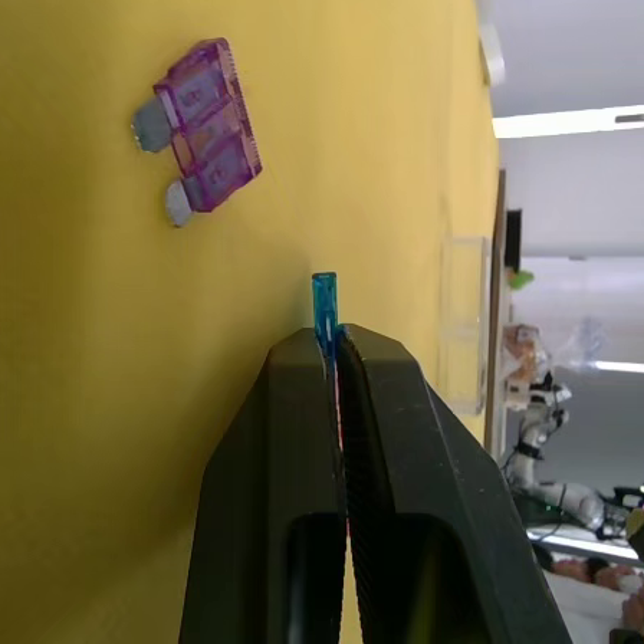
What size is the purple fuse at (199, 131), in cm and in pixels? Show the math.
Actual span ~ 1.9 cm
Edge pixels: (171, 66), (228, 198)
Span in pixels = sqrt((228 - 171)**2 + (198 - 66)**2) = 144 px
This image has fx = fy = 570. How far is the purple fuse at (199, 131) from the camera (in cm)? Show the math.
Distance from the camera = focal length * actual span / span in pixels = 570 * 1.9 / 144 = 7.5 cm
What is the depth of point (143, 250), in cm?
7.1
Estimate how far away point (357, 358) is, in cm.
8.4
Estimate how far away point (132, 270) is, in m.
0.069
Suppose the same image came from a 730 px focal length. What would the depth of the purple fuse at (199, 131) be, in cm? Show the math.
Distance from the camera = focal length * actual span / span in pixels = 730 * 1.9 / 144 = 9.6 cm
